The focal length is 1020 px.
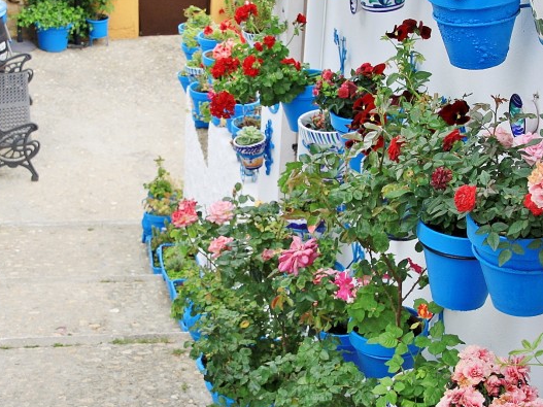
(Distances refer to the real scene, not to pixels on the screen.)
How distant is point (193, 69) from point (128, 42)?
725cm

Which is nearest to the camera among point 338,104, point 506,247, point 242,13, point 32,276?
point 506,247

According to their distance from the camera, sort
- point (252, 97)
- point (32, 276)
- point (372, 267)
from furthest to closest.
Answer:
point (32, 276) > point (252, 97) > point (372, 267)

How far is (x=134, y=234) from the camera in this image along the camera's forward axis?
33.8 ft

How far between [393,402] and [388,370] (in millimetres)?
264

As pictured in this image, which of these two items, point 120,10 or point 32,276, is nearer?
point 32,276

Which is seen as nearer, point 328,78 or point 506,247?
point 506,247

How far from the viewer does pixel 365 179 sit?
117 inches

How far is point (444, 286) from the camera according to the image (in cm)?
283

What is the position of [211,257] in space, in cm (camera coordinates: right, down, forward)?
(-28, 25, 475)

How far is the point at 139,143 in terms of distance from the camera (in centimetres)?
1225

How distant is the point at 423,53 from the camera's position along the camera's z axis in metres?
3.88

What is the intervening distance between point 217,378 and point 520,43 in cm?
190

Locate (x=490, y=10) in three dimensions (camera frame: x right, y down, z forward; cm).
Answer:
(58, -51, 273)

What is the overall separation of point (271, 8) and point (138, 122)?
6814 millimetres

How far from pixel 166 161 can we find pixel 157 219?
8.38ft

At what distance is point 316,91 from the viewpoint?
4197 millimetres

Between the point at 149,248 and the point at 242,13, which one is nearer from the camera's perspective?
the point at 242,13

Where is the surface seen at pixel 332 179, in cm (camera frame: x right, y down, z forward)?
(22, -9, 368)

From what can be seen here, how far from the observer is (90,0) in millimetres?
14428

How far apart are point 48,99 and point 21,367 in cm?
758

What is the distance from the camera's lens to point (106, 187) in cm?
1142

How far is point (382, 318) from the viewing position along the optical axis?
3.41m
